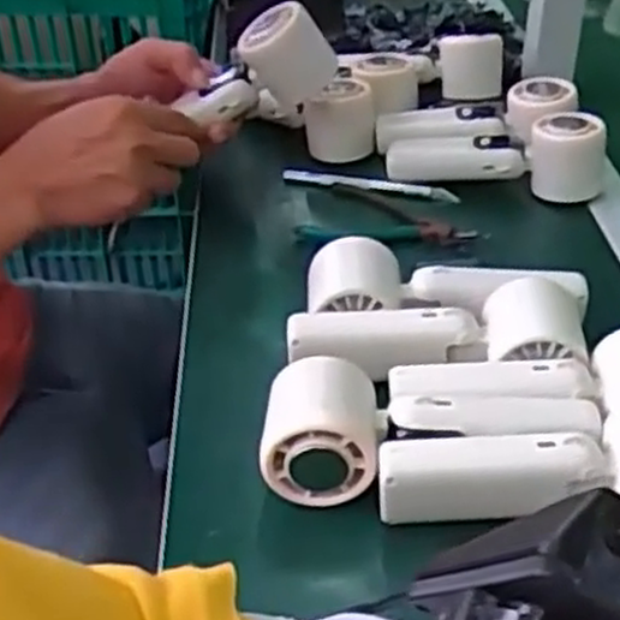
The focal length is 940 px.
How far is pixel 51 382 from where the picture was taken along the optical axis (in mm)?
849

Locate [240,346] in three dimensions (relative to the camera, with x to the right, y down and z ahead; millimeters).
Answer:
(-43, 23, 594)

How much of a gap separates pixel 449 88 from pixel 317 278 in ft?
1.22

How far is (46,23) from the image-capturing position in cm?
99.1

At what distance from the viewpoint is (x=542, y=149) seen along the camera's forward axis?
2.305 ft

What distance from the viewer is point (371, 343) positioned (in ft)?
1.70

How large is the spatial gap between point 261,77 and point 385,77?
0.11 metres

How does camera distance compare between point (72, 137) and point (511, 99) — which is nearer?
point (72, 137)

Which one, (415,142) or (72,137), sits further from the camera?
(415,142)

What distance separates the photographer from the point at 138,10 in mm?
990

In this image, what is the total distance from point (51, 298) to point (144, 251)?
0.27 m

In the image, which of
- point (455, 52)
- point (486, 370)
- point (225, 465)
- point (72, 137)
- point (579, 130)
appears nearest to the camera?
point (486, 370)

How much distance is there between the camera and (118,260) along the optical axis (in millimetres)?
1188

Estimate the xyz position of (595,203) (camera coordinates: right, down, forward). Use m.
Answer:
(0.220, -0.082, 0.705)

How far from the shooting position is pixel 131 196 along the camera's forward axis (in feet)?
2.11

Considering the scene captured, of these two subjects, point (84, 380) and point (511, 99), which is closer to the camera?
point (511, 99)

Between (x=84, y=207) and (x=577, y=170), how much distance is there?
1.199 feet

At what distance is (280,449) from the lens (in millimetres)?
450

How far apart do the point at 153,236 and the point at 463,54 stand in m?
0.49

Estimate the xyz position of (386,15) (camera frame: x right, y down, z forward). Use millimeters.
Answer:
(82, -315, 991)

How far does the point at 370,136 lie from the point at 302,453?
389 millimetres

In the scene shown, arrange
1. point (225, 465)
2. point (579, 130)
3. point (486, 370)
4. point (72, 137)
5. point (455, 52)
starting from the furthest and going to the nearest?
point (455, 52) → point (579, 130) → point (72, 137) → point (225, 465) → point (486, 370)

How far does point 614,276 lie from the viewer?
0.63 metres
